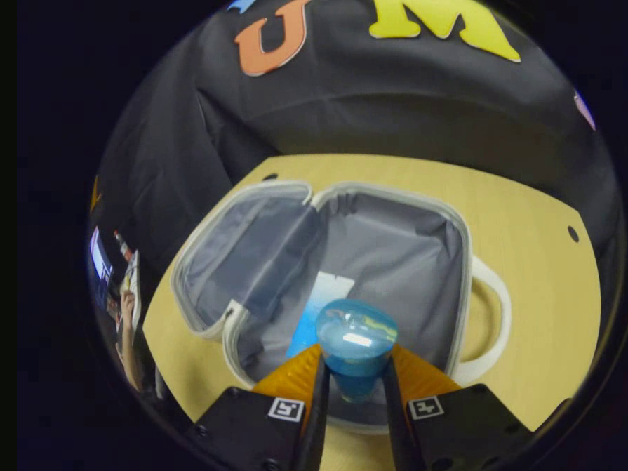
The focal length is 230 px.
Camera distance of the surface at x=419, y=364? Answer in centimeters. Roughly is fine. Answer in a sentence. From the viewpoint of this photo, the surface at x=419, y=364 is 10 centimeters away.
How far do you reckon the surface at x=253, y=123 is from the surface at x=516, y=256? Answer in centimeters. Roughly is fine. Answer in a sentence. The Euclidean distance from the surface at x=253, y=123 to the surface at x=516, y=256 measures 67 centimeters.
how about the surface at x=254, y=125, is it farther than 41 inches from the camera no
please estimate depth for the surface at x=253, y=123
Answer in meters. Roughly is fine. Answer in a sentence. The range from the camera to the surface at x=253, y=123 is 0.54 meters.
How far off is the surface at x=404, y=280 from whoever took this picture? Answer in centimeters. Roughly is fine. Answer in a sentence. The camera is separated from the surface at x=404, y=280 by 27 centimeters.
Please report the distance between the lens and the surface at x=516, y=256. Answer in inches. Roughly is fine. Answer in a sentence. Looking through the camera, the surface at x=516, y=256 is about 10 inches away.
